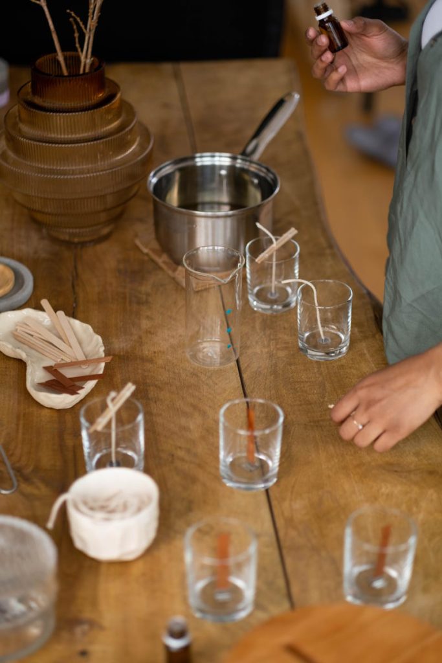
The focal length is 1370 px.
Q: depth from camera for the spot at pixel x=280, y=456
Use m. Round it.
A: 1.5 meters
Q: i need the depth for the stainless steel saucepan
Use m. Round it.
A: 1.9 meters
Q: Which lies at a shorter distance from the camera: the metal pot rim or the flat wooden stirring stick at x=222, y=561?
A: the flat wooden stirring stick
